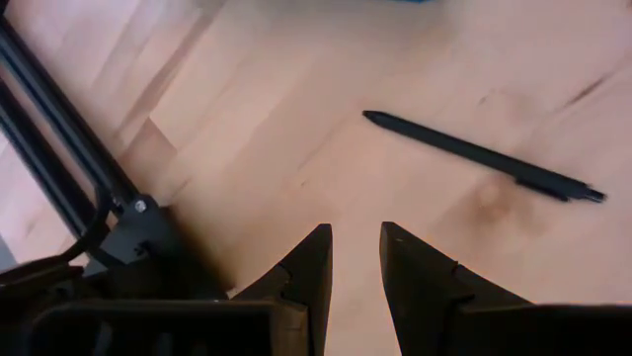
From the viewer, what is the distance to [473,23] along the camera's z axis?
0.199 meters

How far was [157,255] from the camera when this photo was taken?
258mm

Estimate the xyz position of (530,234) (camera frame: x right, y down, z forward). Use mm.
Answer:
(128, 32, 191)

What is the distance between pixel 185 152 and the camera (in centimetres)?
28.1

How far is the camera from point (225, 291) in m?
0.270

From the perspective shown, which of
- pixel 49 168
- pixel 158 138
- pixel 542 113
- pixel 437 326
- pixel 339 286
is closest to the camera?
pixel 437 326

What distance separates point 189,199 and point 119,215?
65 mm

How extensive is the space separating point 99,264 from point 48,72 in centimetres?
23.4

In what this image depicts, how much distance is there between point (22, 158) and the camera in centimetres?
32.9

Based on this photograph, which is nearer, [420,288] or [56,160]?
[420,288]

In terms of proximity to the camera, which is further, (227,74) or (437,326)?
(227,74)

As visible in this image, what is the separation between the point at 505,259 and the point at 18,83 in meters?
0.482

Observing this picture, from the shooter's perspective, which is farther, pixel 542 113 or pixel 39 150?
pixel 39 150

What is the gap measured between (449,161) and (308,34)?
13.8 cm

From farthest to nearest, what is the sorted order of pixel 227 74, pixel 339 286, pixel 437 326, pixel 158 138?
pixel 158 138
pixel 227 74
pixel 339 286
pixel 437 326

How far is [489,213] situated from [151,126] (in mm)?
287

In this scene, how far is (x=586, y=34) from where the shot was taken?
0.180 m

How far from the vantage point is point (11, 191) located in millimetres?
370

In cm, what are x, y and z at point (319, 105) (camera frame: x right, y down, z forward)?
(0.0, -5.6, 23.6)

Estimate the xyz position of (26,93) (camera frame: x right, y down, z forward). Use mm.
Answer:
(-304, -91, 328)

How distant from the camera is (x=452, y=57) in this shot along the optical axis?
0.204 m

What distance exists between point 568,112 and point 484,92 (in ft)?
0.153

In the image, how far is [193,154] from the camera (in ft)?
0.912
